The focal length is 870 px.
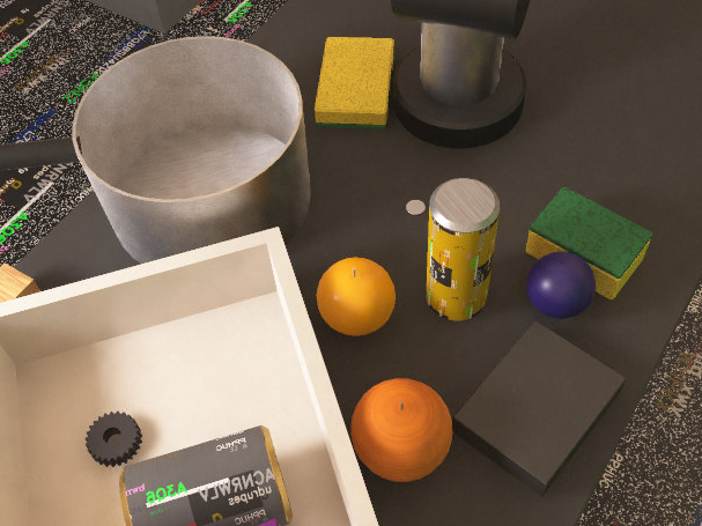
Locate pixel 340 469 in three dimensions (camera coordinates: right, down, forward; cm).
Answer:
(-0.7, 14.3, 59.9)

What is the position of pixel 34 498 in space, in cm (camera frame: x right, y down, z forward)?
(-24.6, 18.3, 67.3)

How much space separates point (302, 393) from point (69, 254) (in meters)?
0.27

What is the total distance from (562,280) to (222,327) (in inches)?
11.45

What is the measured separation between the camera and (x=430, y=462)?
630mm

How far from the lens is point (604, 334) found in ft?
2.41

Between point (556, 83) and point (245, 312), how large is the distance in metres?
0.41

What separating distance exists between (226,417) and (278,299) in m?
0.12

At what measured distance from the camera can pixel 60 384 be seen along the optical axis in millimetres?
730

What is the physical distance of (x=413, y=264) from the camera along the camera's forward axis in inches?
31.01

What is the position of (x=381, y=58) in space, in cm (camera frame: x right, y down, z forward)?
(3.2, -21.5, 91.0)

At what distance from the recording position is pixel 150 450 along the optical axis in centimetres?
69.2

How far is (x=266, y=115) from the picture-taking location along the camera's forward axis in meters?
0.86

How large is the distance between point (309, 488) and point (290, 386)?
89 mm

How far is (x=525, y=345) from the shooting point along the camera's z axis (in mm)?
704

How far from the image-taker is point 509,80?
34.19 inches

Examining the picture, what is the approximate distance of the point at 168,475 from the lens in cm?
60.1
